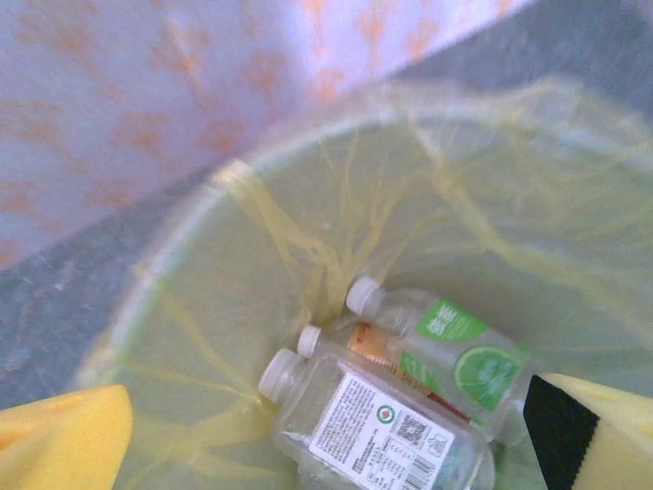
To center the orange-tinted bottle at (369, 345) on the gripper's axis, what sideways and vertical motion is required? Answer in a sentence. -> To line the gripper up with the orange-tinted bottle at (369, 345) in its own frame, it should move 3.7 centimeters right and 15.3 centimeters down.
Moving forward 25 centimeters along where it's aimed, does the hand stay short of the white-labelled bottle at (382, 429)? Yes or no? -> no
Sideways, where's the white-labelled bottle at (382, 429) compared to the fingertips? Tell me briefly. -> 4.0 centimeters right, approximately.
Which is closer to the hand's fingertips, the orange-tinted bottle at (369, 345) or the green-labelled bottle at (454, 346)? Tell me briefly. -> the green-labelled bottle
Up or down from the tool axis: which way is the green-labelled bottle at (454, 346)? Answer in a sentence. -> For pointing at the green-labelled bottle at (454, 346), the required vertical shift in the gripper frame is down.
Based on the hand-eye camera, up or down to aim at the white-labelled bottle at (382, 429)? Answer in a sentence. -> Head down to aim at the white-labelled bottle at (382, 429).
